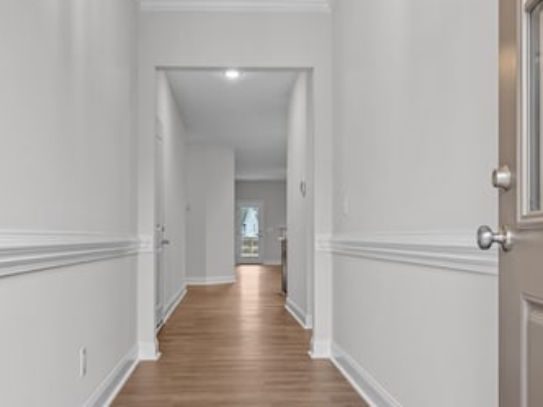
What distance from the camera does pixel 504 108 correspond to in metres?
1.23

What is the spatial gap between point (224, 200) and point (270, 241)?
5.92 meters

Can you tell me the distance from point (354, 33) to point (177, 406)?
7.43 ft

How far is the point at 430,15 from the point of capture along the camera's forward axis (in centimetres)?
213

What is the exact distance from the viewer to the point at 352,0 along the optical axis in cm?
343

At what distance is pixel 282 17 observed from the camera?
412 cm

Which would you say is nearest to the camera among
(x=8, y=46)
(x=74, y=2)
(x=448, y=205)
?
(x=8, y=46)

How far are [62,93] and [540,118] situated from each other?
64.1 inches

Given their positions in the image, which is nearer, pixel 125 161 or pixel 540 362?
pixel 540 362

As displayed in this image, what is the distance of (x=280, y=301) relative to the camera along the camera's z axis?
24.3 feet

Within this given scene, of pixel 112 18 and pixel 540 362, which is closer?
pixel 540 362

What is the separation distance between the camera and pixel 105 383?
110 inches

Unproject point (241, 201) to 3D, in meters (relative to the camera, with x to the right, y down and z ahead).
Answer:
(-0.86, -0.03, 16.14)

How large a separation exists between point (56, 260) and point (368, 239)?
161 centimetres

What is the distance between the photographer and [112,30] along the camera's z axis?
121 inches

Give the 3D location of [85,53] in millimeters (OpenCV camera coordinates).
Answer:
(-799, -644, 2470)

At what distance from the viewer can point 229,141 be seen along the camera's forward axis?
9.75 metres

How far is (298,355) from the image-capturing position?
13.2ft

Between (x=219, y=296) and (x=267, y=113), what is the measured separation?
8.44 feet

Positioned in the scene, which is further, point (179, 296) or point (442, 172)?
point (179, 296)

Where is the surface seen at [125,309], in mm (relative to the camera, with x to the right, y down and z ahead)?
(-883, 642, 3430)

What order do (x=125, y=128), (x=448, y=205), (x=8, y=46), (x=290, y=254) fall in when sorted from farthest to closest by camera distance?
(x=290, y=254) → (x=125, y=128) → (x=448, y=205) → (x=8, y=46)

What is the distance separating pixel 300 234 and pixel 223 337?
66.6 inches
